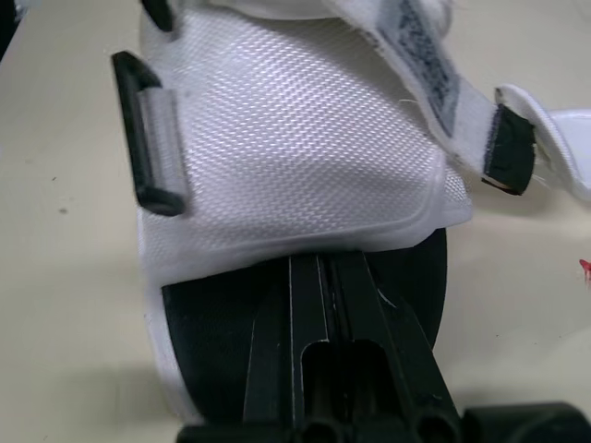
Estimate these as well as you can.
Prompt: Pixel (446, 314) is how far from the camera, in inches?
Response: 4.5 in

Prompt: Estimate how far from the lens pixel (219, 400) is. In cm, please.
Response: 9.0 cm

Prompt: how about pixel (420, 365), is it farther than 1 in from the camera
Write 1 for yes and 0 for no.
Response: 1

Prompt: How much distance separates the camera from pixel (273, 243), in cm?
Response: 7.7 cm

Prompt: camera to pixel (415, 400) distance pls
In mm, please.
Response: 55 mm

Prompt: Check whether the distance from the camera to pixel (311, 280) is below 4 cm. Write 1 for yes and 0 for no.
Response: 0

